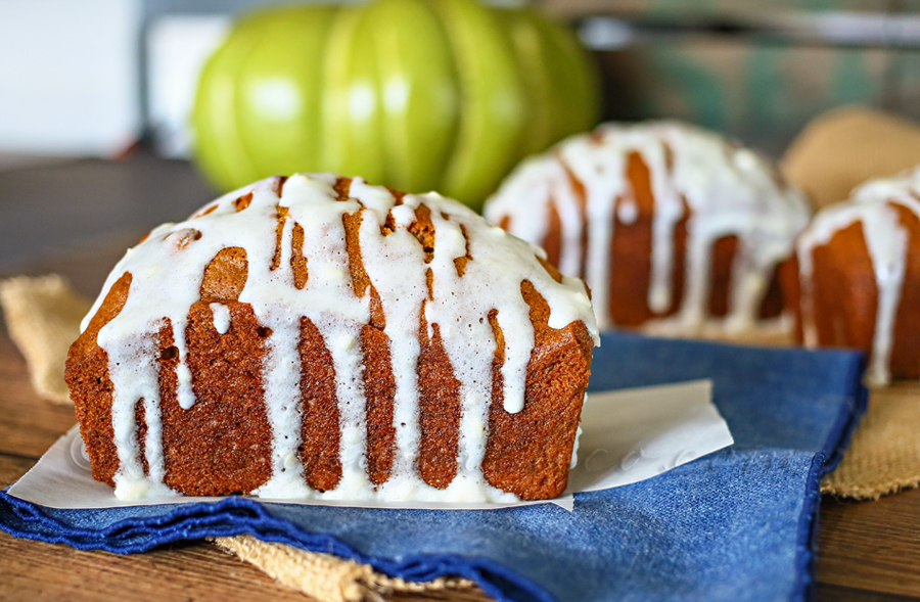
What is the longest dimension of the glazed mini loaf located at x=332, y=351, in centimetres? Digits only.
14.0
